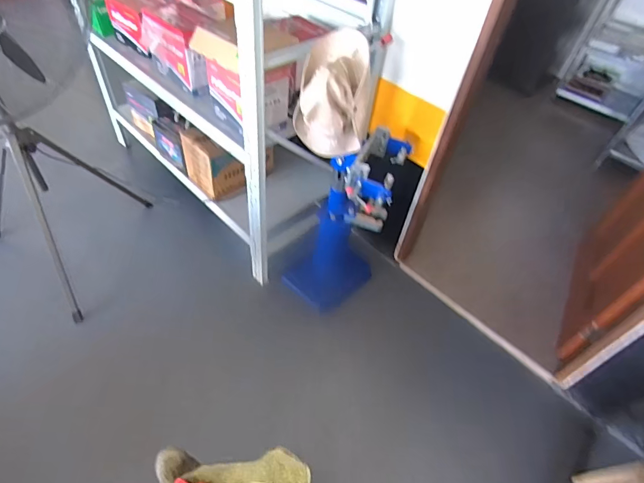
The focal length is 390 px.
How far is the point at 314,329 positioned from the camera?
6.038 ft

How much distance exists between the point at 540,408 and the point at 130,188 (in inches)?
86.80

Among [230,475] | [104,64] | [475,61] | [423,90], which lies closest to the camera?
[230,475]

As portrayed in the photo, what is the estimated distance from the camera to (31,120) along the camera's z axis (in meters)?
1.484

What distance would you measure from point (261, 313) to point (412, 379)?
0.758m

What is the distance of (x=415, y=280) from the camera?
1.904 meters

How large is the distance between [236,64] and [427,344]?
1.410m

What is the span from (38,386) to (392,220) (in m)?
1.840

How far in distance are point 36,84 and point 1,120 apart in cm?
18.2

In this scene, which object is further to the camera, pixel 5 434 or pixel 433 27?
pixel 5 434

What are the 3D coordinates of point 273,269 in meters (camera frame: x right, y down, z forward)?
(-0.234, 0.136, 1.876)

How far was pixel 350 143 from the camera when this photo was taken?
49.66 inches

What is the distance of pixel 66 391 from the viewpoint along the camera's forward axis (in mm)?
1658

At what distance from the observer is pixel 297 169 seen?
2152 millimetres

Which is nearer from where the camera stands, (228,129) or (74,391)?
(228,129)

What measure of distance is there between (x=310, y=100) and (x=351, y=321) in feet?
3.477

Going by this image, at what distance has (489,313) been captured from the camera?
2154mm

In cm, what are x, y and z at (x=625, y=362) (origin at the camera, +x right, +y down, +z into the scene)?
(107.6, 42.9, 144.0)

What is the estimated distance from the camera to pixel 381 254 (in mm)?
1931

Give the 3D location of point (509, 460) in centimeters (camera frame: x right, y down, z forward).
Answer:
(72.1, 84.2, 154.2)

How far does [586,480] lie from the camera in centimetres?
143.5

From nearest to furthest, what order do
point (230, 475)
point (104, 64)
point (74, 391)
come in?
point (230, 475) < point (74, 391) < point (104, 64)

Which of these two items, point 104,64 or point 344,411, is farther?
point 104,64
